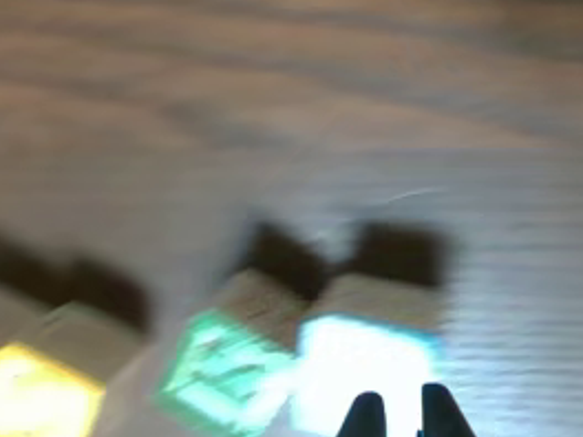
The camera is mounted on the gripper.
distance from camera to pixel (343, 276)? Measure in cm. Reply in plain English.
Relative to the camera, pixel (343, 276) sits at a depth of 19.6 centimetres.
In this picture, how far from the camera is pixel (124, 193)? Measure in cm. Reply in plain English.
Seen from the camera, pixel (124, 193) lies at a depth of 21.2 centimetres.
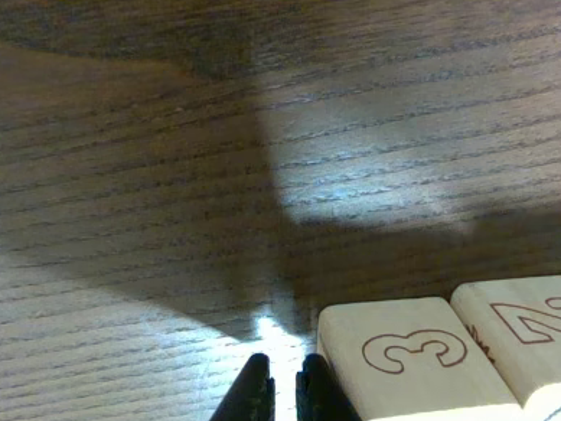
distance from camera to pixel (280, 82)? Measure in cm. Reply in plain English.
Relative to the camera, pixel (280, 82) sits at a depth of 8.0 centimetres.
In this picture, how far from the camera is pixel (261, 261)? Measure in cm. Reply in plain English.
Seen from the camera, pixel (261, 261) lies at a depth of 9.5 centimetres.
